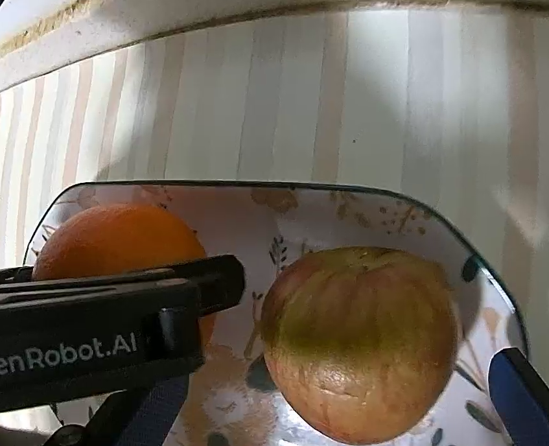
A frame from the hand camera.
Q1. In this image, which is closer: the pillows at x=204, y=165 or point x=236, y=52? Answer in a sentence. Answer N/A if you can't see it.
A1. N/A

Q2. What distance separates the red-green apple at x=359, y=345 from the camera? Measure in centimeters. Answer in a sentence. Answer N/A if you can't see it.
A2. The depth is 9.3 cm.

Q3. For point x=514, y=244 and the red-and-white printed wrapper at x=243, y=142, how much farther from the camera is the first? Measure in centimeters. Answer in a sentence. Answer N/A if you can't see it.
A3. N/A

